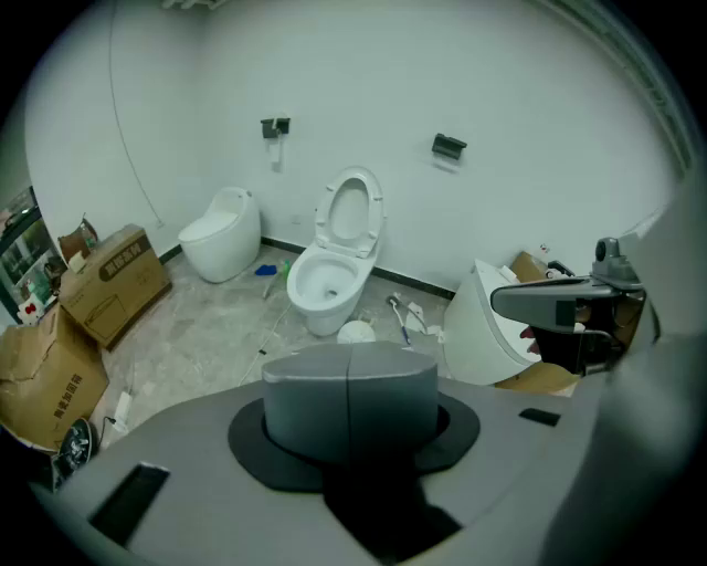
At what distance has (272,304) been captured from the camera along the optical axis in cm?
106.1

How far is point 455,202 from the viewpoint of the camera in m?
0.918

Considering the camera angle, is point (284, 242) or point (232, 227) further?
point (284, 242)

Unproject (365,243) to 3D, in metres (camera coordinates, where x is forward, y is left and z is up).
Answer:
(0.881, -0.069, 0.224)

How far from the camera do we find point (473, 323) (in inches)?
30.02

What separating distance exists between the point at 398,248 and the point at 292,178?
0.981 m

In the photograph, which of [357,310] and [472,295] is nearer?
[472,295]

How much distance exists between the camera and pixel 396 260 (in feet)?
4.305

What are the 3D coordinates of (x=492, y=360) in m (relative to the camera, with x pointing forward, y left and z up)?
(0.584, -0.631, -0.343)

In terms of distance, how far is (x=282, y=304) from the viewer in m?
1.077

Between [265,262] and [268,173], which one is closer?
[268,173]

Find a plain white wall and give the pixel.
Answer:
(498, 88)

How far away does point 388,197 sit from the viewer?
103.4 cm

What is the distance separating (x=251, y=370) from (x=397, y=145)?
152.3 cm

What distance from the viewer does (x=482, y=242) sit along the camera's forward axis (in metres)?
1.006

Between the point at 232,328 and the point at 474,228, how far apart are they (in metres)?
1.713

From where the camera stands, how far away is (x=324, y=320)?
886 mm

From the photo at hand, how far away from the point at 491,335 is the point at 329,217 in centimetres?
99.1

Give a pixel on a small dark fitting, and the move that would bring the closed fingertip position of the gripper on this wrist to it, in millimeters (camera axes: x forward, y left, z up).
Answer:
(449, 147), offset (597, -541, 836)
